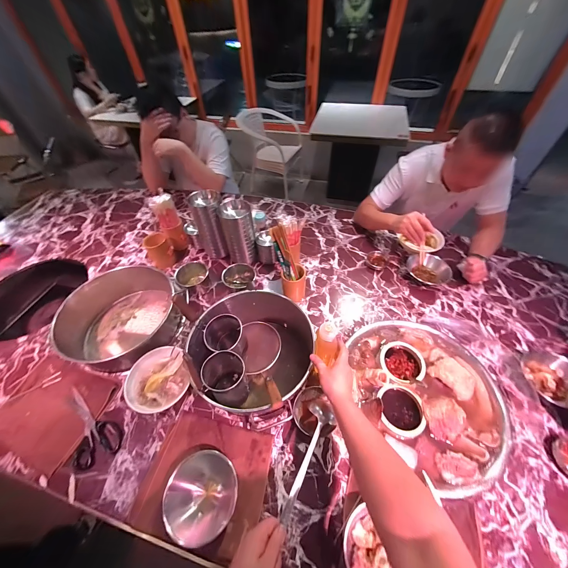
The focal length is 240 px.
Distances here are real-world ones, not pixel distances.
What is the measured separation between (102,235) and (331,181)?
206.8 centimetres

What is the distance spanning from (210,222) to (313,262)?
17.06 inches

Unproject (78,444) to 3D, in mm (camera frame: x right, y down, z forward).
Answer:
(-517, 405, 614)

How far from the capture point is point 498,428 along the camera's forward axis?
0.62 m

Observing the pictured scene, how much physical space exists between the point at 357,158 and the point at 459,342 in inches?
82.14

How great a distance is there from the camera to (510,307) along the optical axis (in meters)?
0.85

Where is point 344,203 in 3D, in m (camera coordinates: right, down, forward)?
(0.634, -0.840, 2.537)

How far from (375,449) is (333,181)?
2500 mm

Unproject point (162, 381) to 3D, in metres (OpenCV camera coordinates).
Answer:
(-0.326, 0.260, 0.651)

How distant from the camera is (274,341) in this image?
0.85 metres

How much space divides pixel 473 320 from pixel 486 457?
407 millimetres

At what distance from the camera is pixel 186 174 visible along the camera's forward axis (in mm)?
1411

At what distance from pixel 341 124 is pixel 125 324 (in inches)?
90.24

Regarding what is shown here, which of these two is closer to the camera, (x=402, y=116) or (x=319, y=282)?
(x=319, y=282)

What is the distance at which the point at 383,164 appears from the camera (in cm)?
231.0

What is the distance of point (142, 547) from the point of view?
130.0cm

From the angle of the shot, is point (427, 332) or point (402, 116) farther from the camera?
point (402, 116)

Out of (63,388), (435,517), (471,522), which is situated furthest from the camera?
(63,388)

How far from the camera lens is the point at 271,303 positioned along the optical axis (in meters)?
0.84

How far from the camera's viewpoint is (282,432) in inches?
24.80

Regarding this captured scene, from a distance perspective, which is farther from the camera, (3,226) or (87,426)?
(3,226)

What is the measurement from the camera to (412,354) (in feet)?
2.49

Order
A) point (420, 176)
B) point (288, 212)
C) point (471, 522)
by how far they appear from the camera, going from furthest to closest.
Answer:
point (288, 212) > point (420, 176) > point (471, 522)
